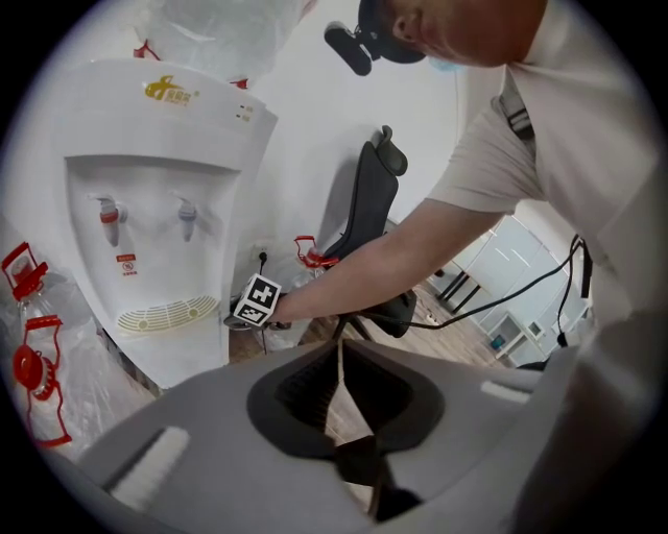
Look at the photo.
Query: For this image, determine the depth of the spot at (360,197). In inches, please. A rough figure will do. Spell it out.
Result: Twenty-six inches.
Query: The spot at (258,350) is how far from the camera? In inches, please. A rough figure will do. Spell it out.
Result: Twenty-six inches.
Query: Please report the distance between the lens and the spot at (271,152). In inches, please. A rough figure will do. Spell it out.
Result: Seventeen inches.
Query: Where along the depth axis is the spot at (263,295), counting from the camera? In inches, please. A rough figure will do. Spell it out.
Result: Twelve inches.
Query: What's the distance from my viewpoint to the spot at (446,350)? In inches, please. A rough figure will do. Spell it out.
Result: Fifty-six inches.
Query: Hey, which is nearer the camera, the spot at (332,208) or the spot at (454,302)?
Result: The spot at (332,208).
